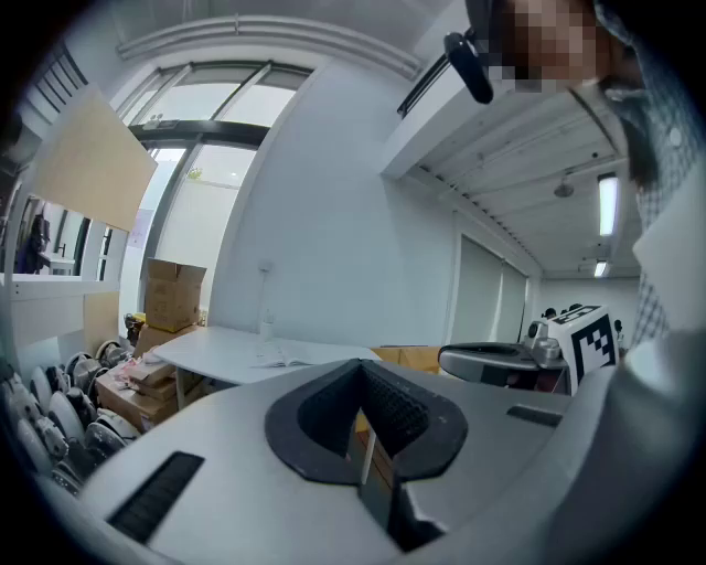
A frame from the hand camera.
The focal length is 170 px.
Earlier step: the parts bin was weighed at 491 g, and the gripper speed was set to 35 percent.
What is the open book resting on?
The open book is on the white table.
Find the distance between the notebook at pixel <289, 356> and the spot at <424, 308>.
around 1.4 metres
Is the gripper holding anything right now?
No, its jaws are empty.
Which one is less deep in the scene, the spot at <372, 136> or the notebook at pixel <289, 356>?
the notebook at pixel <289, 356>
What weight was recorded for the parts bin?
491 g
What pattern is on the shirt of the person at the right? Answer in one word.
Checkered
